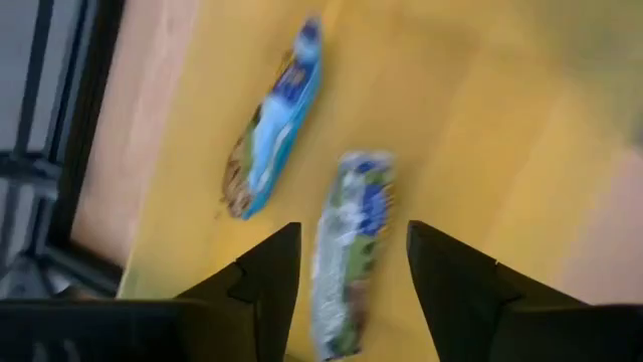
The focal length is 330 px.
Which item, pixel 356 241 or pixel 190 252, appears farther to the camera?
pixel 190 252

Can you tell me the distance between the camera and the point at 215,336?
45 mm

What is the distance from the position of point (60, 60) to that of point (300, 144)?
184mm

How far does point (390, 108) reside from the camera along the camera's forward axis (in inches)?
7.47

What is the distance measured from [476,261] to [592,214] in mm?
144

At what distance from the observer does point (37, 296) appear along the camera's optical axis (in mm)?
239

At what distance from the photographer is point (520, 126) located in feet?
0.576

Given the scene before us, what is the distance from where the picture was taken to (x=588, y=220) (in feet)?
0.568

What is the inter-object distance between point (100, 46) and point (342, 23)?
0.175 metres

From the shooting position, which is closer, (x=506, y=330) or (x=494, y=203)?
(x=506, y=330)

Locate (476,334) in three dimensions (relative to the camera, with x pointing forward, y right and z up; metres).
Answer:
(0.070, 0.033, -0.033)

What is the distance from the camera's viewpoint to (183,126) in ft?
0.543

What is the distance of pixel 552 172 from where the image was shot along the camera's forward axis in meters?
0.175

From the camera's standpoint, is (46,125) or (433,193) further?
(46,125)

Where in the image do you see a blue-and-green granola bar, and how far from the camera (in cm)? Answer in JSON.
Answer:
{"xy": [351, 262], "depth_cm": 18.1}

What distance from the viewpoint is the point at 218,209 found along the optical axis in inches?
8.69

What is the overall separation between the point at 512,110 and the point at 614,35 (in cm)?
5.7

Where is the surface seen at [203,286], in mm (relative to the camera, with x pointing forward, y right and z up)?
(66, -25, -21)
